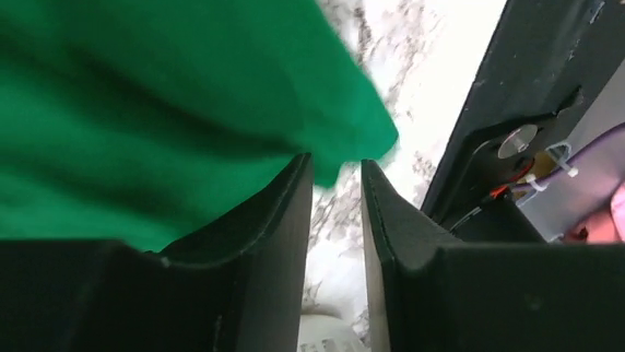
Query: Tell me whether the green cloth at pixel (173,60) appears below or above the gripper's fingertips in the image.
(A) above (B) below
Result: A
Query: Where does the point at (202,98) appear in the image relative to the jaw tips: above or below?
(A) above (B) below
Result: A
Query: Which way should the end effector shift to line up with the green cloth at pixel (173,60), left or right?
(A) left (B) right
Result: A
